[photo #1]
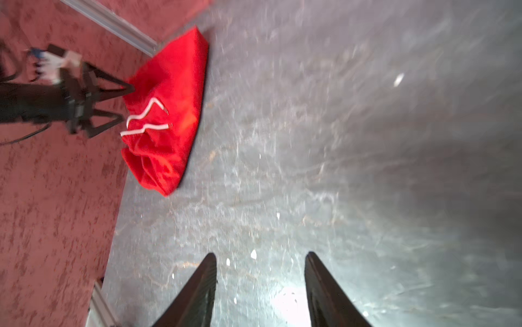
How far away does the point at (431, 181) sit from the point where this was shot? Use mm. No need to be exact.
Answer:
149 millimeters.
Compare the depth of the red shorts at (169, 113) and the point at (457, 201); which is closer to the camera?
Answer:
The point at (457, 201).
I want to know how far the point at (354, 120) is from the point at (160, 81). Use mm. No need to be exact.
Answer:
423 millimeters.
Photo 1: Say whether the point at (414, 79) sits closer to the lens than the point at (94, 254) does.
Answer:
Yep.
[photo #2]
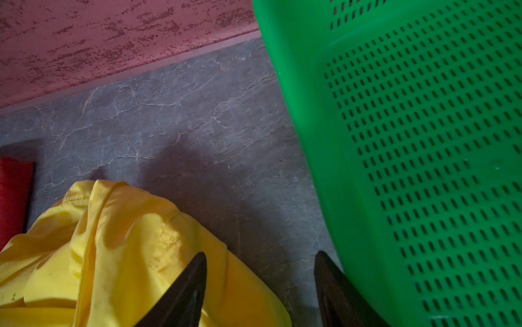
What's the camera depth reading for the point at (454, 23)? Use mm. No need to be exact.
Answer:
155 millimeters.
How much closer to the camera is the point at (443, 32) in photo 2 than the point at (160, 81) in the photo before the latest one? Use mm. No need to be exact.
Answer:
269 millimeters.
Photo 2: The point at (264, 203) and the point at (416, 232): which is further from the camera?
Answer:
The point at (264, 203).
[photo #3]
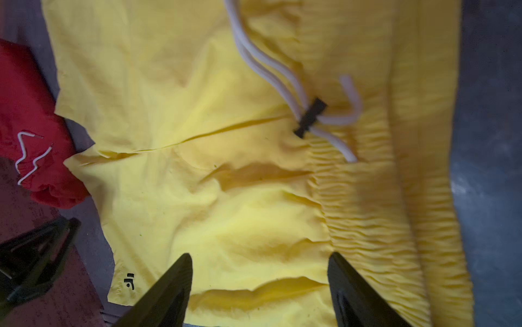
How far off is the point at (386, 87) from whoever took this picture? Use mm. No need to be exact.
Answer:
106 millimeters.
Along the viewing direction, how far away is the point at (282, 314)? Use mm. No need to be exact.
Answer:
170 millimeters.
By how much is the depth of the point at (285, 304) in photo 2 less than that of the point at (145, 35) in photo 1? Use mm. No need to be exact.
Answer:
454 millimeters.
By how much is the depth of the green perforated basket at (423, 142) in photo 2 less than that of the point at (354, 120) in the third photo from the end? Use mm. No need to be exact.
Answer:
48 millimeters.
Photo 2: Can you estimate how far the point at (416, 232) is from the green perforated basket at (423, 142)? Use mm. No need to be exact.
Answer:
66 millimeters.
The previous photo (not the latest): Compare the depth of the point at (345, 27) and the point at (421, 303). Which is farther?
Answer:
The point at (345, 27).
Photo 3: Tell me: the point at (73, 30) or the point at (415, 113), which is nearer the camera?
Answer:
The point at (415, 113).
